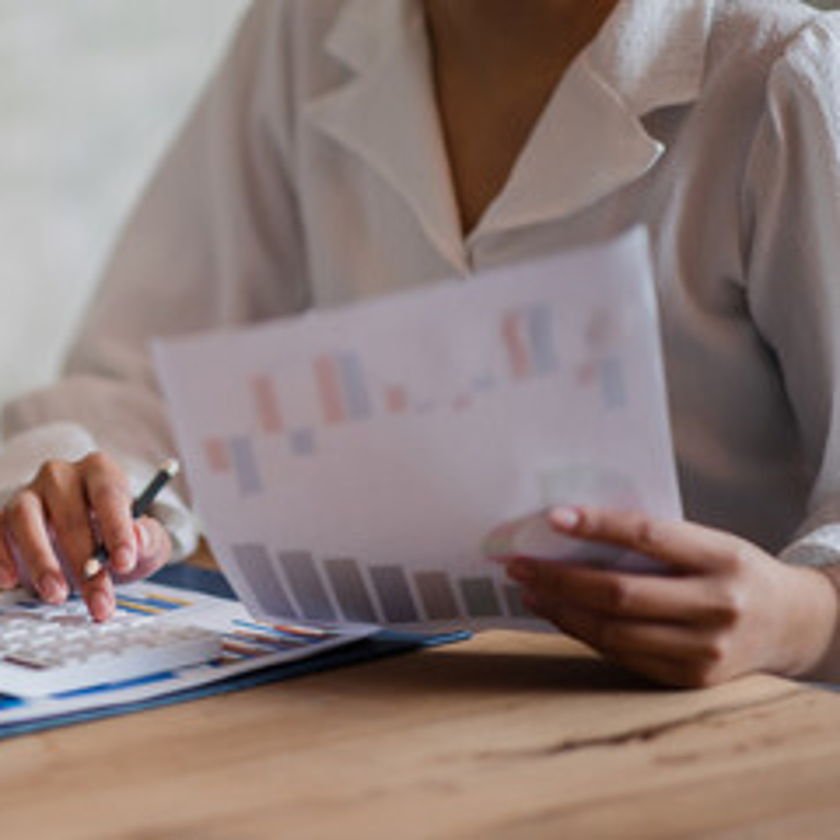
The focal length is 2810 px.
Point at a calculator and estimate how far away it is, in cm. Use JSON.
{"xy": [26, 645], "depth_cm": 106.6}
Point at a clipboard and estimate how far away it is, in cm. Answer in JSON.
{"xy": [8, 729], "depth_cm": 98.8}
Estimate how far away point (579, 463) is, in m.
0.989
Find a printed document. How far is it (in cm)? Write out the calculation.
Pixel: (421, 435)
Edge pixels: (197, 505), (659, 358)
Size in the image = sqrt((659 - 197)^2 + (505 - 358)^2) = 485 px
True size ≈ 17.1 cm
Depth = focal length * true size / size in the image = 2810 * 17.1 / 485 = 99.1 cm
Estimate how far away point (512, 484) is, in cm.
99.6
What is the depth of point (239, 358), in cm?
98.1
